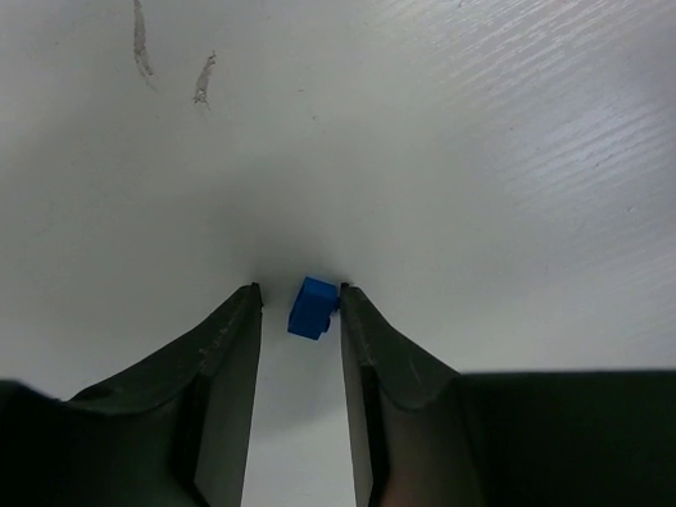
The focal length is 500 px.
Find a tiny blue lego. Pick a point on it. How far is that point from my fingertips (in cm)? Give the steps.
Where the fingertips would meet: pixel (298, 297), depth ≈ 14.9 cm
Tiny blue lego: pixel (318, 298), depth ≈ 14.5 cm
Ahead = object depth − fingertip depth = 14.5 − 14.9 = -0.4 cm
Right of the fingertips ≈ 0.6 cm
Down from the fingertips ≈ 0.0 cm
Distance = √(ahead² + right² + down²) = √((-0.4)² + 0.6² + 0.0²) = 0.7 cm
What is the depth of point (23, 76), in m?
0.122
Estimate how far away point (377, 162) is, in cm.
13.1
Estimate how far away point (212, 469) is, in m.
0.085
